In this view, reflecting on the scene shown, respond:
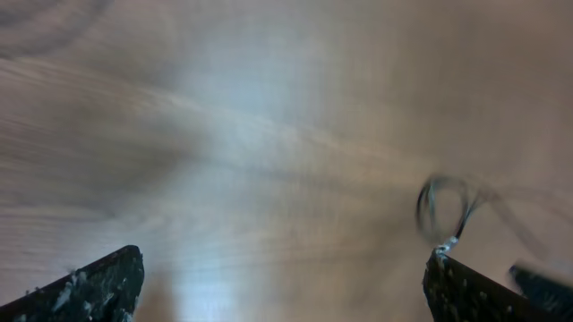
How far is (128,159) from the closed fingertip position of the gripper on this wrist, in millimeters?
331

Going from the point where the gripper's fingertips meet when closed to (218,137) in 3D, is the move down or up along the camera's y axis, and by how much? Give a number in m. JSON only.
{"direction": "up", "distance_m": 0.067}

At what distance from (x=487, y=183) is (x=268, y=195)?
0.477m

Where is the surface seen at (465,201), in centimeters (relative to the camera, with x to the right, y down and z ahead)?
(36.0, 8.1, 58.6)

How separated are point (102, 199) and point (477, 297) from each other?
0.396 meters

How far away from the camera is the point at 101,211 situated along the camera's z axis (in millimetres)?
357

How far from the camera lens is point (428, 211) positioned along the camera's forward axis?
0.554m

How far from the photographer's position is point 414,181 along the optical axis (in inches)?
20.83

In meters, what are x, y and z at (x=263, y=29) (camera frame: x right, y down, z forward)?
(-0.033, -0.179, 0.394)

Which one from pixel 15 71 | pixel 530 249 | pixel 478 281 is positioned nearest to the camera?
pixel 478 281

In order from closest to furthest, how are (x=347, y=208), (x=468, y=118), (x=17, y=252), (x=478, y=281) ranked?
(x=478, y=281)
(x=17, y=252)
(x=347, y=208)
(x=468, y=118)

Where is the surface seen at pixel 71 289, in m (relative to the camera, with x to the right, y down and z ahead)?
(-0.049, 0.029, 0.065)

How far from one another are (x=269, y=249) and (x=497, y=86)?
540mm

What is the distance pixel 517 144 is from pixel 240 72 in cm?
60.5

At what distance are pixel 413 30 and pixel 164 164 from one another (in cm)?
44.2

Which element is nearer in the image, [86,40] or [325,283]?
[86,40]

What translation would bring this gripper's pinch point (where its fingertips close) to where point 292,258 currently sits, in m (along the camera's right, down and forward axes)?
(0.008, 0.120, 0.368)

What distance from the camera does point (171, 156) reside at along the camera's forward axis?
0.376 meters

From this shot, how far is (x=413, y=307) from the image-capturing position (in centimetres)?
57.9

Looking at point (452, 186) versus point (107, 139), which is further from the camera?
point (452, 186)

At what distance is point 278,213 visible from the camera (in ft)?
1.454

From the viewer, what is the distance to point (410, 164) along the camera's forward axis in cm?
52.0

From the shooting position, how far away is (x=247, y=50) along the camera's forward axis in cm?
39.1

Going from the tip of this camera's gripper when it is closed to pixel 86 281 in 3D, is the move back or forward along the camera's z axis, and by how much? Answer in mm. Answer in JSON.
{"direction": "back", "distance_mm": 26}

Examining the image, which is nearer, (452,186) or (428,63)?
(428,63)

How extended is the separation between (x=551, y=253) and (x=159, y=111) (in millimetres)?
950

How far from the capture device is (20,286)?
0.339 metres
